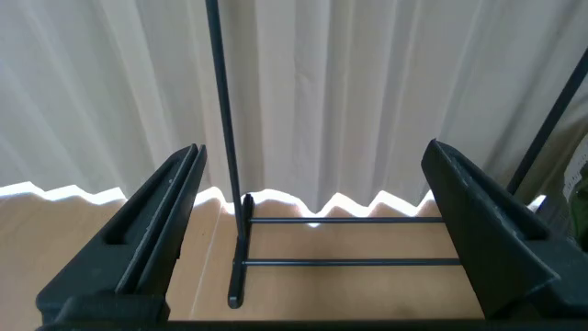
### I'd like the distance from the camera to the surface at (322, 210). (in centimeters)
105.5 centimeters

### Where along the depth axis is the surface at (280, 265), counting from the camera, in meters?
0.894 meters

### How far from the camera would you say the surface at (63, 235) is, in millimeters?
992 millimeters

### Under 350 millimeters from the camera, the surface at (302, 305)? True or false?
False

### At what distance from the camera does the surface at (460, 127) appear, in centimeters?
90.8 centimeters

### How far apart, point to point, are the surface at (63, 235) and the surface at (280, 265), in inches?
29.4 inches

